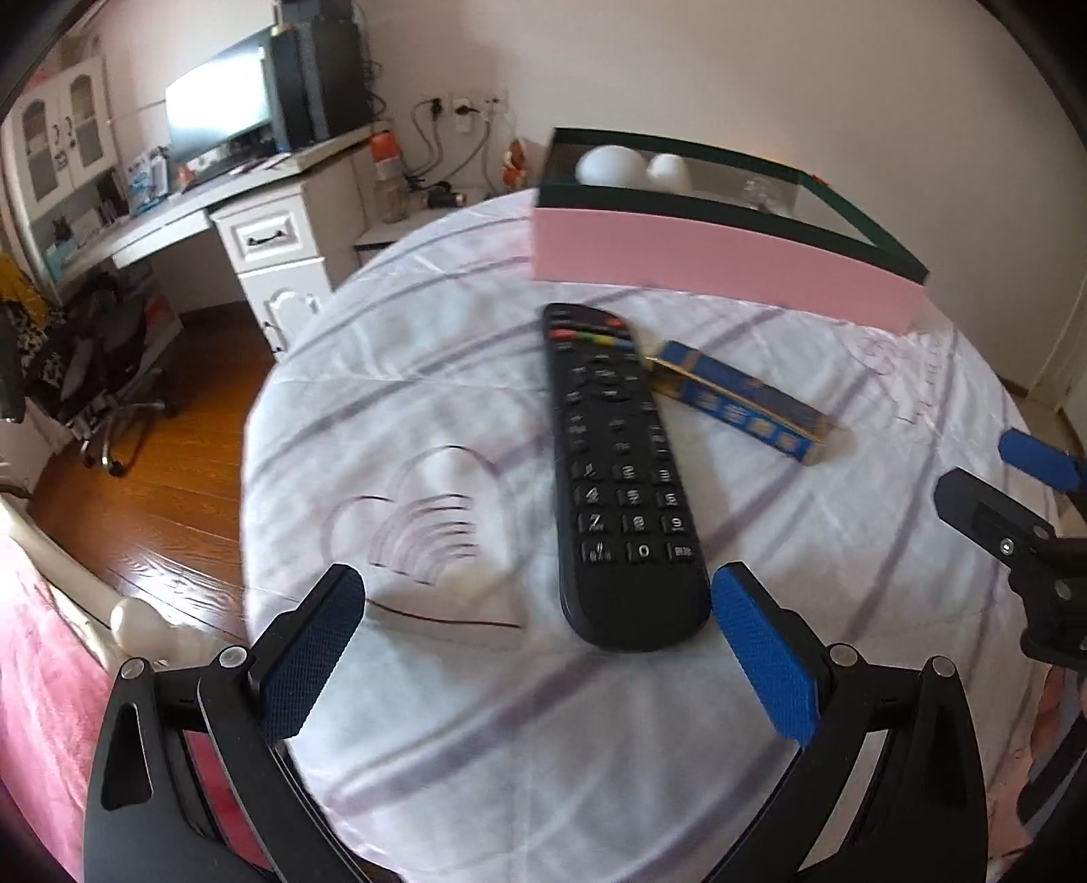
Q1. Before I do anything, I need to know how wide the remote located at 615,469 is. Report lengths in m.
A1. about 0.039 m

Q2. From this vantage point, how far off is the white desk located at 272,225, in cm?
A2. about 71.8 cm

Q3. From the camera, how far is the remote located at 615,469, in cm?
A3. about 12.6 cm

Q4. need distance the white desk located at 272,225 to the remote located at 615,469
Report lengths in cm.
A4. about 99.5 cm

